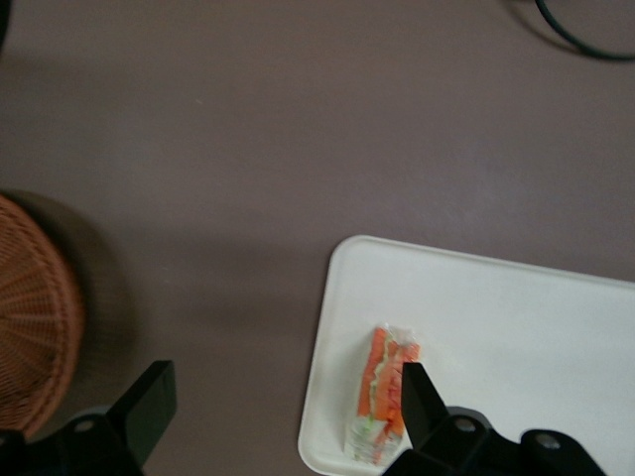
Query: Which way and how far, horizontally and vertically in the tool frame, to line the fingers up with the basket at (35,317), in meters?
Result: It's 0.29 meters to the left and 0.07 meters down.
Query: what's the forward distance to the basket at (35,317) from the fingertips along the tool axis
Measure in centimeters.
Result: Roughly 24 centimeters.
